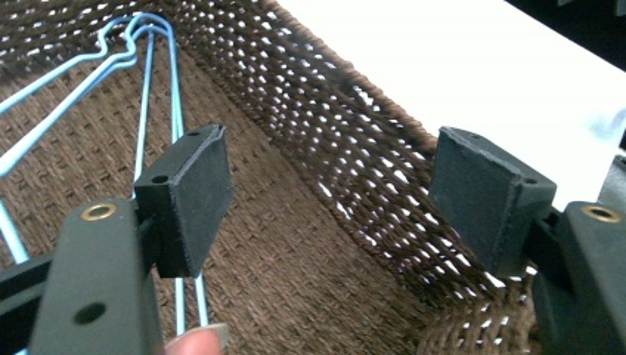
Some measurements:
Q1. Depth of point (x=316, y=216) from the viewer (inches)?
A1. 9.9 in

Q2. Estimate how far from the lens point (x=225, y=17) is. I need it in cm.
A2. 23.4 cm

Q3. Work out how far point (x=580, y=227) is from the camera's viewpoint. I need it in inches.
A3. 2.7 in

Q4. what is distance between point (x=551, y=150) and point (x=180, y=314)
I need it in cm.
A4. 41.3 cm

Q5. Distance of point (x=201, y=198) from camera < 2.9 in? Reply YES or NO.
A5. NO

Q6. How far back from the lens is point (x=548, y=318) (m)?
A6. 0.069 m

